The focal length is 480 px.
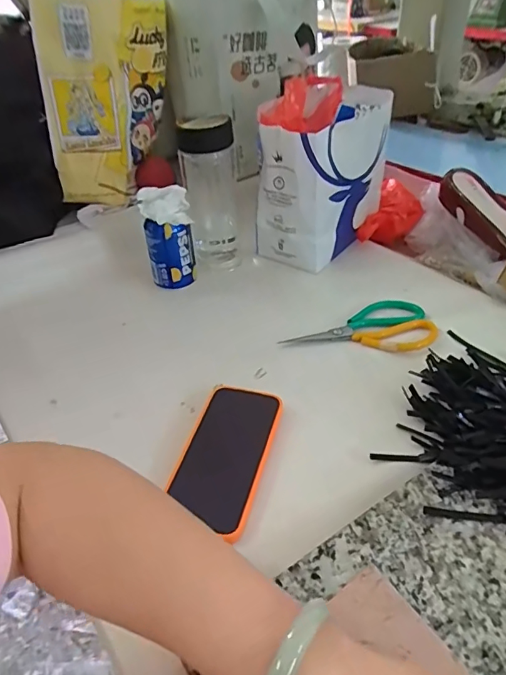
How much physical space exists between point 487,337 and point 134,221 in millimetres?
559

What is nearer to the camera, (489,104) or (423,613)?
(423,613)

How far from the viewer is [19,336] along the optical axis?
69.6cm

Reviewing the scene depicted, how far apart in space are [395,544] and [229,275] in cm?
47.8

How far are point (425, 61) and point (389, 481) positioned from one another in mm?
993

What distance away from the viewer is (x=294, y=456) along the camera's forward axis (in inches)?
19.13

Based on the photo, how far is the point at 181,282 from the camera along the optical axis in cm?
71.3

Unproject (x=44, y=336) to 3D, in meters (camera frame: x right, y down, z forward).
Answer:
(-0.298, -0.001, 0.693)

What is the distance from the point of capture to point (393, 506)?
0.412 metres

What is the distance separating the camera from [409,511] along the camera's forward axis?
0.407 metres

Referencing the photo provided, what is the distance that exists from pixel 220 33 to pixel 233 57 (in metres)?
0.047

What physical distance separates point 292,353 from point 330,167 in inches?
10.31

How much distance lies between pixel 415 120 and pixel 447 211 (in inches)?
20.04

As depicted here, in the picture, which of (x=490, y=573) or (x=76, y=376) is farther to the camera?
(x=76, y=376)

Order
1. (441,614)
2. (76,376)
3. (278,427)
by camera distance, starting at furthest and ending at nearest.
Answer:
(76,376) > (278,427) > (441,614)

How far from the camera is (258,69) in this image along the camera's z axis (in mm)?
820

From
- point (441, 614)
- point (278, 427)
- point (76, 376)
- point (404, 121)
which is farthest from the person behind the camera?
point (404, 121)

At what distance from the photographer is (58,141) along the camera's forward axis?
30.24 inches

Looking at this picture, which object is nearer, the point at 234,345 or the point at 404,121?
the point at 234,345

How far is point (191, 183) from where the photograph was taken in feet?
2.360

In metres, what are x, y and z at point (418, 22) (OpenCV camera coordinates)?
(0.390, -0.745, 1.143)

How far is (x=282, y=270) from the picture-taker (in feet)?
2.469

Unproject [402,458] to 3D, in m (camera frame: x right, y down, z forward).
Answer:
(0.144, 0.116, 0.465)
